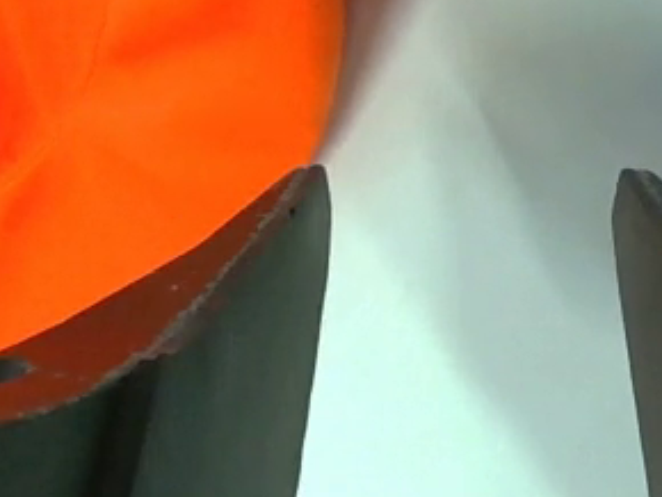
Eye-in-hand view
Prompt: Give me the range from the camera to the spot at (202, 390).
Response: 0.088 m

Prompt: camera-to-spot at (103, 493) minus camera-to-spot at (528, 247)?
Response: -0.122 m

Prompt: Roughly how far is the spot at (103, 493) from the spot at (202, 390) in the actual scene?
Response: 0.017 m

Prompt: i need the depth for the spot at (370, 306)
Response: 0.234 m

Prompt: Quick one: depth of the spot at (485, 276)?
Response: 0.205 m

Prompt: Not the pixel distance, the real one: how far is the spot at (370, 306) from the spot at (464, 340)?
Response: 0.032 m

